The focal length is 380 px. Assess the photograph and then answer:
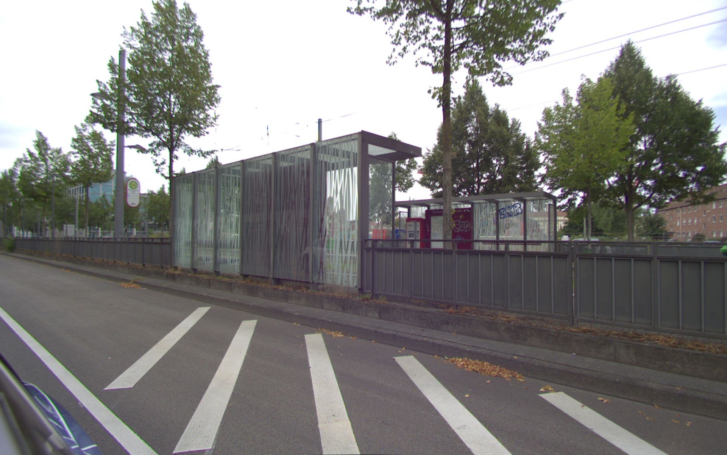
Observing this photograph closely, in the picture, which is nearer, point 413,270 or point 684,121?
point 413,270

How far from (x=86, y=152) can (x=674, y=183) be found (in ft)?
99.4

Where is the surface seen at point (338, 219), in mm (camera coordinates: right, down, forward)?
(-339, -117, 6675)

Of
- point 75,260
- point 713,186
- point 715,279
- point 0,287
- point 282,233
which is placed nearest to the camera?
point 715,279

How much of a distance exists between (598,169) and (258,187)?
1287 cm

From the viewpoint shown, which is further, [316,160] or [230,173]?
[230,173]

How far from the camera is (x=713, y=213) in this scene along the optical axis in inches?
3001

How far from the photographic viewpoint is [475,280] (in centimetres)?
488

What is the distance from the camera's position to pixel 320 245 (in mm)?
7051

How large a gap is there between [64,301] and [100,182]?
1207 centimetres

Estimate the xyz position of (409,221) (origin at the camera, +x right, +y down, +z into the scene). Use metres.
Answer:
(2.71, -0.25, 19.76)

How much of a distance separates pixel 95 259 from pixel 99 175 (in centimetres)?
433

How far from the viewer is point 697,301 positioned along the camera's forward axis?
3.48 m

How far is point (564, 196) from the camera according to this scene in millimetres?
25404

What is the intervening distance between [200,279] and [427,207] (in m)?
12.8

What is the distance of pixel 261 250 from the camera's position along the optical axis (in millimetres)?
8232

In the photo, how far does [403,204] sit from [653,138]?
48.2ft

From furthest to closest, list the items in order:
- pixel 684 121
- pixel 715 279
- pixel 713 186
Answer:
1. pixel 713 186
2. pixel 684 121
3. pixel 715 279

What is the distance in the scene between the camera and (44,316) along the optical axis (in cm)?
689

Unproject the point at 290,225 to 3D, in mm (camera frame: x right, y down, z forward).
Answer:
(-1358, -24, 7623)

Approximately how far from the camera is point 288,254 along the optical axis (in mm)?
7663

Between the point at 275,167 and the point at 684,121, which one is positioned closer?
the point at 275,167

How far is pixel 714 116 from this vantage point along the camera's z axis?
1920 cm
